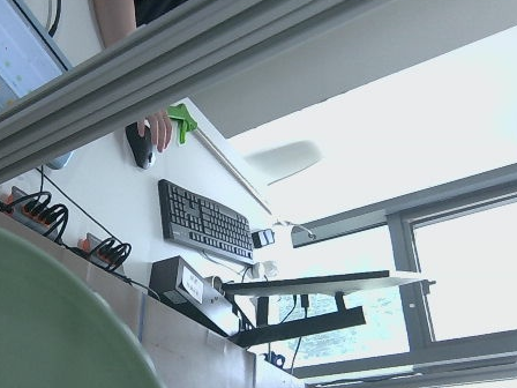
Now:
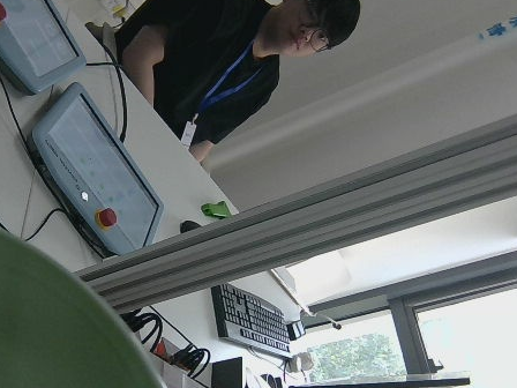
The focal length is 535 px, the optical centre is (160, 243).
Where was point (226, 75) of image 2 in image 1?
out of view
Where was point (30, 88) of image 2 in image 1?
out of view
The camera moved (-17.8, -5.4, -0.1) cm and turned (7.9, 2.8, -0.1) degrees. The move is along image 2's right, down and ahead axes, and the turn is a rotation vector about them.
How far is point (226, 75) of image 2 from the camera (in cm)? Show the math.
Match in image 1: out of view, so can't triangulate
Depth ≈ 152.1 cm
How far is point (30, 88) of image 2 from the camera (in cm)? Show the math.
Match in image 1: out of view, so can't triangulate
Depth ≈ 81.5 cm
